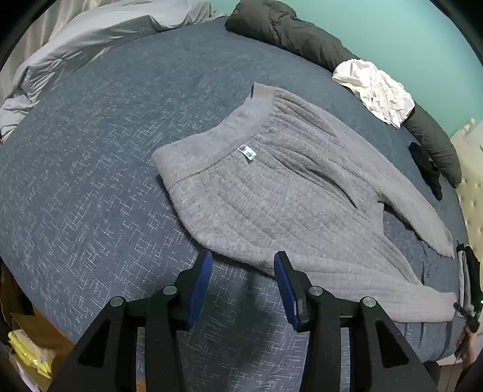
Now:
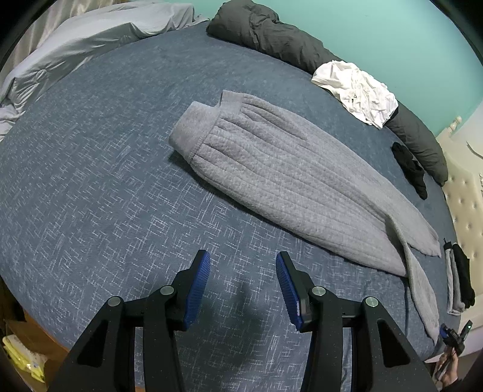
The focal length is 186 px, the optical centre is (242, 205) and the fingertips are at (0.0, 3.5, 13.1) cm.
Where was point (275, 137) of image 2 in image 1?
[306, 132]
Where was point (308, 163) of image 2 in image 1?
[340, 159]
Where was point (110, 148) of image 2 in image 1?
[140, 134]
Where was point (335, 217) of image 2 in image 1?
[360, 214]
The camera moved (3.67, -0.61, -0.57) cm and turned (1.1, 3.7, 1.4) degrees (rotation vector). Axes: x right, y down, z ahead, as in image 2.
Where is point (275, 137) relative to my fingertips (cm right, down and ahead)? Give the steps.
Same point in image 1: (306, 132)
Lens distortion: too large to triangulate
Depth ≈ 29.8 cm
Right of the camera ≈ 5.6 cm
Down from the camera ≈ -11.5 cm
From the fingertips = (right, down, depth) − fingertips = (5.6, -11.5, 29.8) − (0.0, 3.5, 13.1) = (5.6, -15.0, 16.7) cm
Is that point where the fingertips would close? no
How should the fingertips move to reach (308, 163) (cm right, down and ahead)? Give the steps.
Same point in image 1: (340, 159)
Lens distortion: too large to triangulate
Depth ≈ 29.8 cm
Right of the camera ≈ 11.2 cm
Down from the camera ≈ -7.1 cm
From the fingertips = (right, down, depth) − fingertips = (11.2, -7.1, 29.8) − (0.0, 3.5, 13.1) = (11.2, -10.6, 16.7) cm
Is that point where the fingertips would close? no
